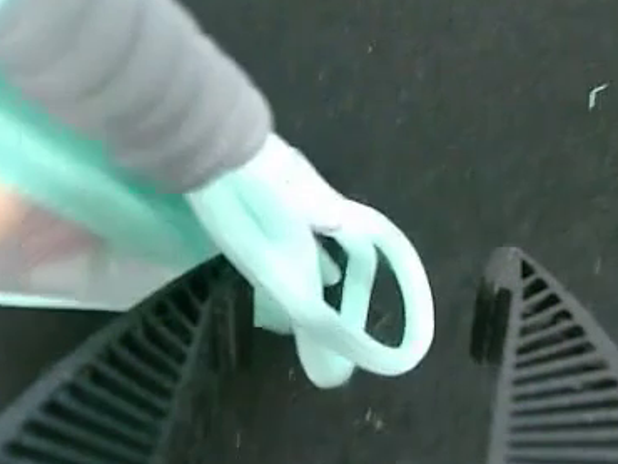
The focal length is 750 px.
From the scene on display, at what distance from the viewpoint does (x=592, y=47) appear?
0.246m

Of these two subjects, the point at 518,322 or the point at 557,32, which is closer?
the point at 518,322

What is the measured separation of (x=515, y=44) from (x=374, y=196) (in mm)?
72

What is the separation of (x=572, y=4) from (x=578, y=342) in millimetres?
181

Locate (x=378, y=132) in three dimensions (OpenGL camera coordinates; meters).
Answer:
(0.023, 0.033, -0.251)

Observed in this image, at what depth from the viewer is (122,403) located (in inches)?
3.97

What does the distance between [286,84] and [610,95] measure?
10.8cm

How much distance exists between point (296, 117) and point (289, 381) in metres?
0.090

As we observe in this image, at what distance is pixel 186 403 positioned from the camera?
0.107m

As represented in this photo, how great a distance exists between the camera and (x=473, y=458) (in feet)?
0.695

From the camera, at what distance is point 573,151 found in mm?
235

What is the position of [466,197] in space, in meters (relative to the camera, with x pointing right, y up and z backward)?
(0.050, 0.011, -0.237)

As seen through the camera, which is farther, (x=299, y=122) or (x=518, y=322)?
(x=299, y=122)

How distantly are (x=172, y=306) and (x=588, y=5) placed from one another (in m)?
0.197

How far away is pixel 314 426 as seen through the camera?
22.3cm

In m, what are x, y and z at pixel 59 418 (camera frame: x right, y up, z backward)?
(-0.031, -0.023, -0.095)

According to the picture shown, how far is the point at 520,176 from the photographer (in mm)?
236

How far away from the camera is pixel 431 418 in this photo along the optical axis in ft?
0.714

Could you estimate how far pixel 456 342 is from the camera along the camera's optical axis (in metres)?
0.223

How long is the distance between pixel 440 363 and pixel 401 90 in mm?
92

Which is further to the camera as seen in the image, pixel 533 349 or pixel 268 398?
pixel 268 398
